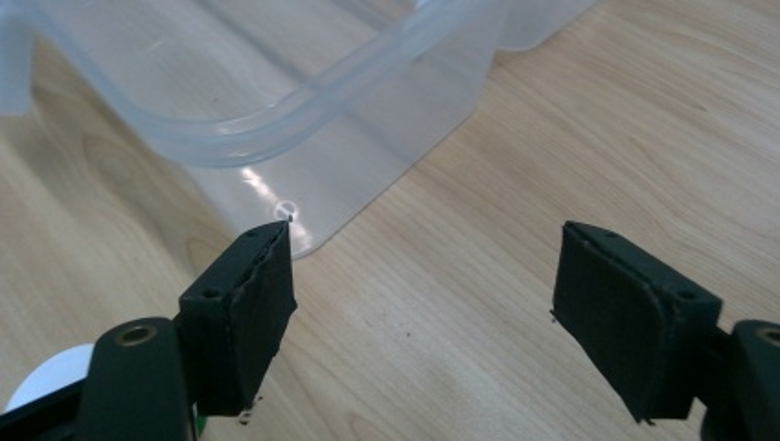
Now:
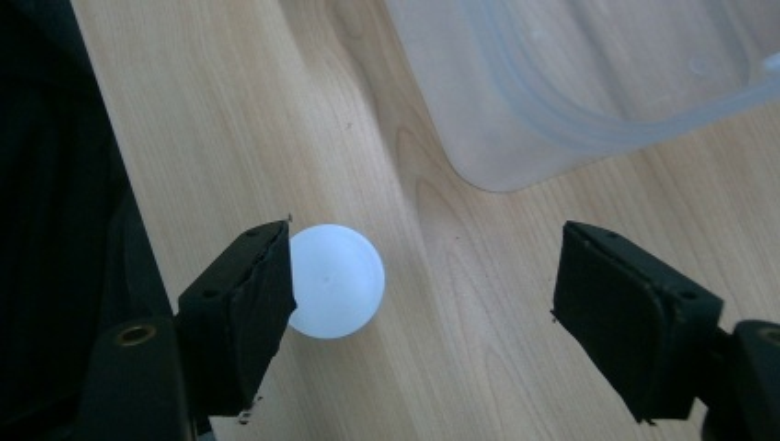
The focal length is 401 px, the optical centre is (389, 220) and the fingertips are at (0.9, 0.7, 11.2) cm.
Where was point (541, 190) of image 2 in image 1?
[343, 237]
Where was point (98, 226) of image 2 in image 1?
out of view
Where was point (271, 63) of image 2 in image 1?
[41, 235]
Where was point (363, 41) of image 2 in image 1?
[133, 182]
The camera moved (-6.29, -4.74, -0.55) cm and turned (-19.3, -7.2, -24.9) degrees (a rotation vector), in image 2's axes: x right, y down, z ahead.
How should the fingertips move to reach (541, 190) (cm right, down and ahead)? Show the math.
In image 1: (343, 237)
Lens distortion: small
With the camera's turn undone = (343, 237) rotated by (19.3, 7.2, 24.9) degrees = (419, 92)
Parallax in x = 419 − 541 = -122 px
Pixels from centre = 419 − 389 = 30 px
Depth = (focal length × move right − pixels from centre × move ahead) / parallax = (401 × (-6.29) − 30 × (-0.55)) / (-122) = (-2522.29 − (-16.5)) / (-122) = -2505.79 / (-122) = 20.5 cm
Right of the camera = (x − centre x) × depth / focal length = (541 − 389) × 20.5 / 401 = 7.8 cm
Down from the camera = (y − centre y) × depth / focal length = (190 − 220) × 20.5 / 401 = -1.5 cm
From the fingertips = (right, down, depth) − fingertips = (7.8, -1.5, 20.5) − (0.9, 0.7, 11.2) = (6.9, -2.2, 9.3) cm
Would closing now pinch that exact spot? no
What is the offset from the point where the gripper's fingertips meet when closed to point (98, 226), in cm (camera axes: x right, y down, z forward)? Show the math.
In image 1: out of view, so can't triangulate
Depth ≈ 26.6 cm
Right of the camera ≈ -19.5 cm
Down from the camera ≈ 0.5 cm
From the fingertips = (right, down, depth) − fingertips = (-19.5, 0.5, 26.6) − (0.9, 0.7, 11.2) = (-20.4, -0.2, 15.4) cm
Would closing now pinch that exact spot? no
